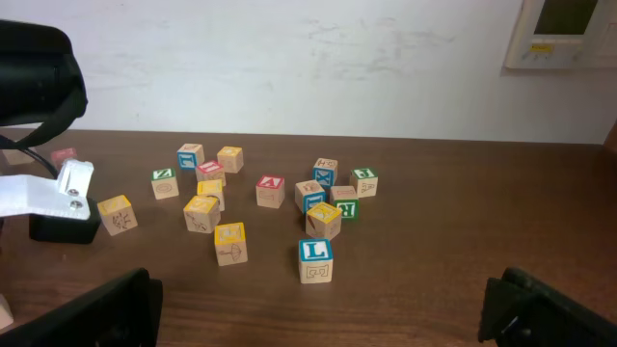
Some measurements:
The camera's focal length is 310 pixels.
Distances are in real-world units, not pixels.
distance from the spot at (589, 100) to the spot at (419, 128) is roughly 0.327 m
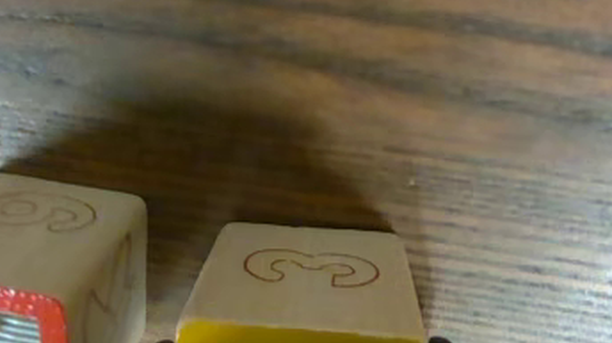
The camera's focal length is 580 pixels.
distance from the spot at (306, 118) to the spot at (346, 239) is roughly 0.020 m
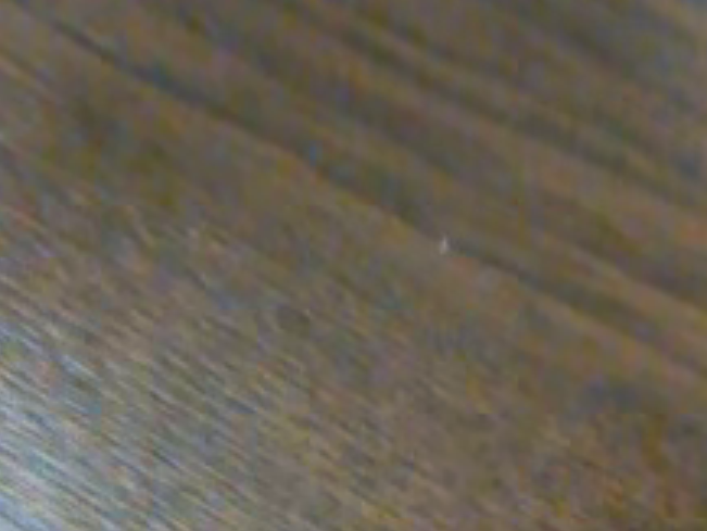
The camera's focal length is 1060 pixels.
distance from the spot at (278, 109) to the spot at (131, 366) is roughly 0.033 m
